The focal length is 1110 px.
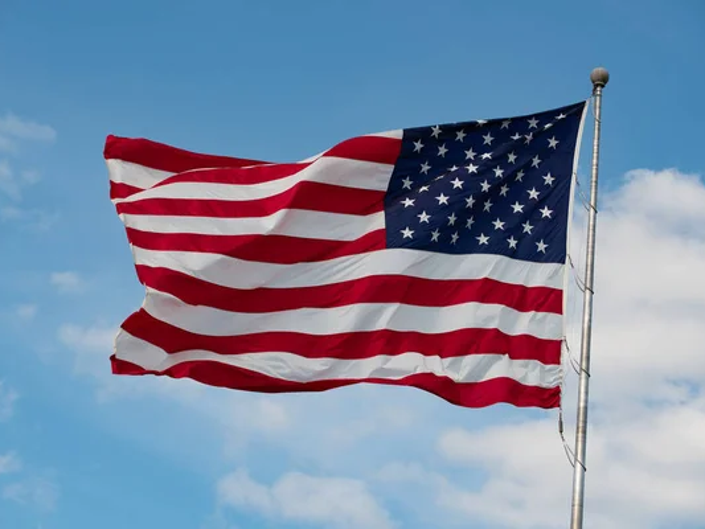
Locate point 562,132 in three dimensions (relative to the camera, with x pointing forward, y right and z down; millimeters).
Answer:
(19845, 3750, -2347)

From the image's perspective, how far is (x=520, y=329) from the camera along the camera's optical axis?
18677 mm

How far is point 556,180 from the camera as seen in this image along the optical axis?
1959cm

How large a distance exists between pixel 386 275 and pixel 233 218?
313cm

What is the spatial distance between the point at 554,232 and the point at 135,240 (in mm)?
7550

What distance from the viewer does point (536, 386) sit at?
1821cm

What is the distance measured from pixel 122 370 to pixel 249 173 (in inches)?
178

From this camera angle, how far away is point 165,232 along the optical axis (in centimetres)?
2040

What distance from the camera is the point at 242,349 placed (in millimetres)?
19509

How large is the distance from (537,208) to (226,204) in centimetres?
570

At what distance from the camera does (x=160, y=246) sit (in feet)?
66.5

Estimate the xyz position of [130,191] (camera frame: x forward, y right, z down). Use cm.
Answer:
(2121, -426, -141)

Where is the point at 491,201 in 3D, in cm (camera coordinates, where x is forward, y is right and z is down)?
(1980, 247, -112)

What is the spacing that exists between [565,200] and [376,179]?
11.3 feet

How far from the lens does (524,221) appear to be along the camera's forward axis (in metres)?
19.5

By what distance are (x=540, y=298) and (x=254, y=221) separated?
5.40 metres

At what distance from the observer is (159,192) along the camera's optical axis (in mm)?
20784

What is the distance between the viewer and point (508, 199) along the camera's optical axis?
64.8ft
